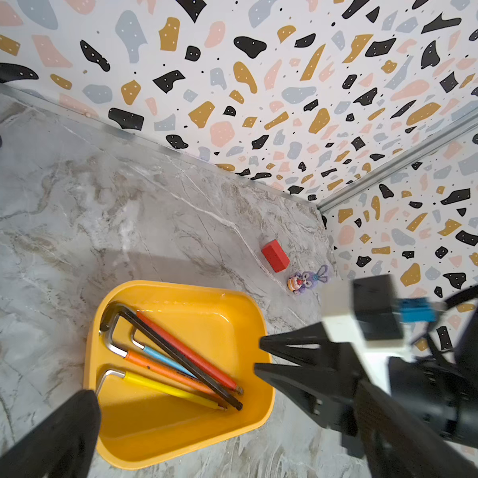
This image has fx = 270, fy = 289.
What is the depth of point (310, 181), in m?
0.75
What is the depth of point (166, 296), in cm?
34.1
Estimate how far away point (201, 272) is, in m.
0.44
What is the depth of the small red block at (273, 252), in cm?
54.9
